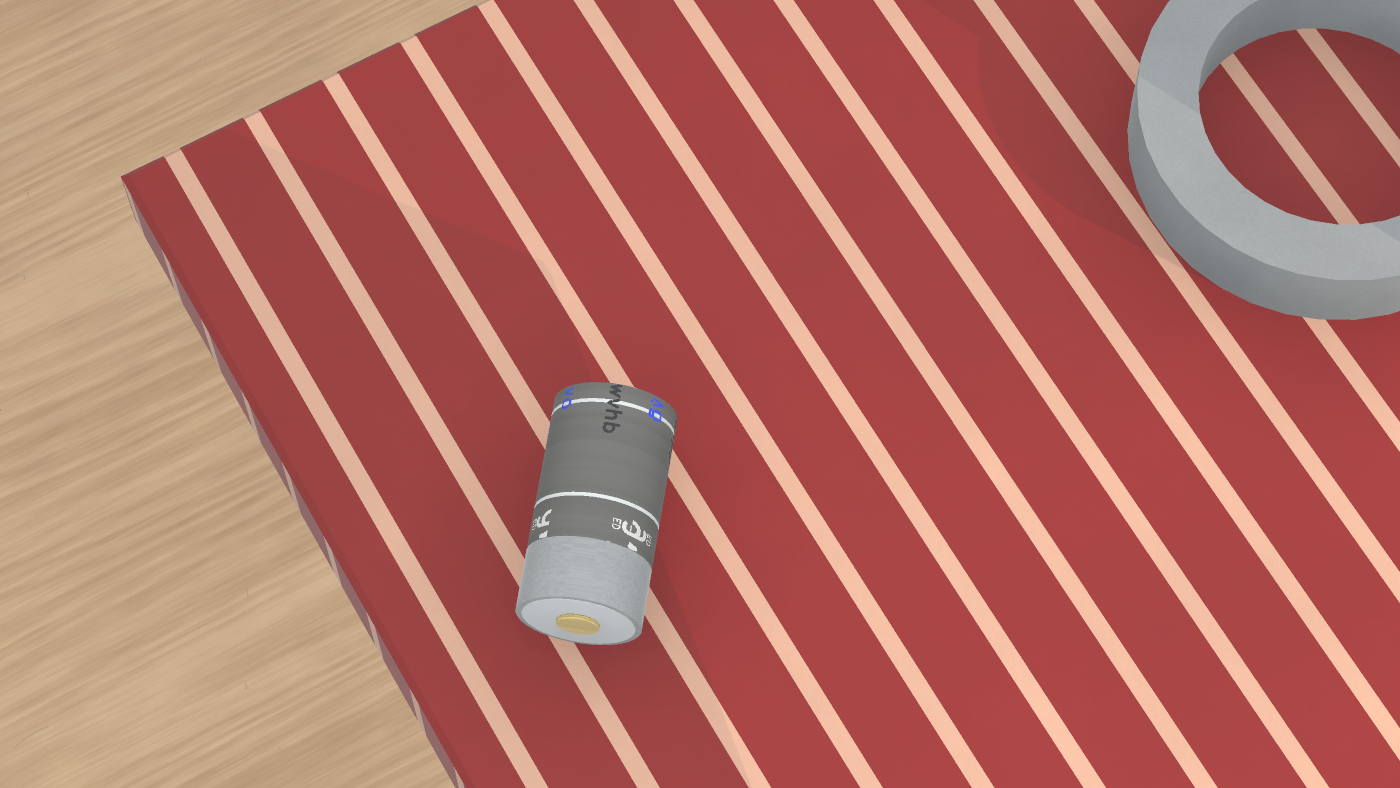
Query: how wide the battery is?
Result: 0.033 m
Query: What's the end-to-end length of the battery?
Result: 0.068 m
